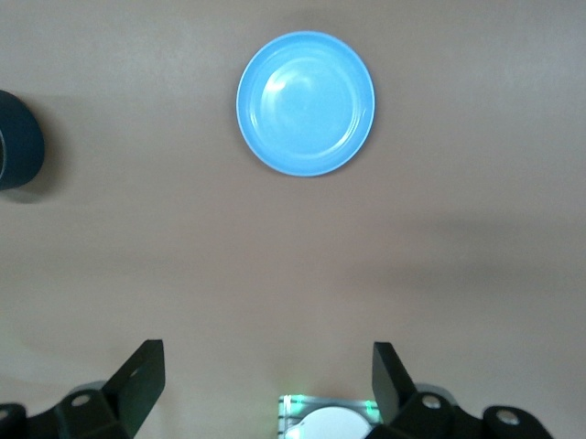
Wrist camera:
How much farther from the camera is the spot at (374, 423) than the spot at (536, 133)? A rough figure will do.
15 centimetres.

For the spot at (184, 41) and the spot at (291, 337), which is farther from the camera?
The spot at (291, 337).

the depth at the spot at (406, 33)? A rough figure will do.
49 centimetres.

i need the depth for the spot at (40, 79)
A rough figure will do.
55 centimetres.

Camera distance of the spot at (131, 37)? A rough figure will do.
52 centimetres.

